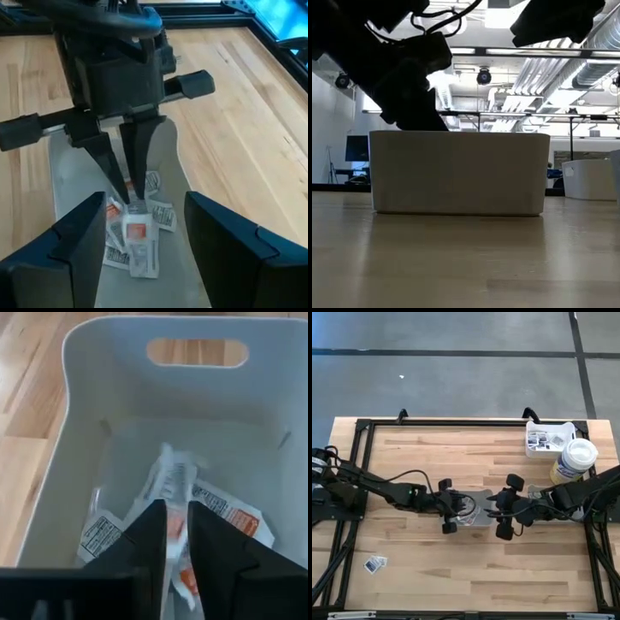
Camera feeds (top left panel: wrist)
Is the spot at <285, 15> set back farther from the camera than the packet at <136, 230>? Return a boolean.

True

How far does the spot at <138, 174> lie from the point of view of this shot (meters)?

Close to 0.248 m.

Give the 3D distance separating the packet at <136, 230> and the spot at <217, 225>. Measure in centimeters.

It comes to 23.2 cm.

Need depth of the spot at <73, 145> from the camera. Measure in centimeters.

The depth is 21.5 cm.

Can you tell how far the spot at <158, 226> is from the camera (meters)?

Estimated at 0.313 m.

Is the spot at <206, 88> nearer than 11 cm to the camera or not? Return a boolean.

False

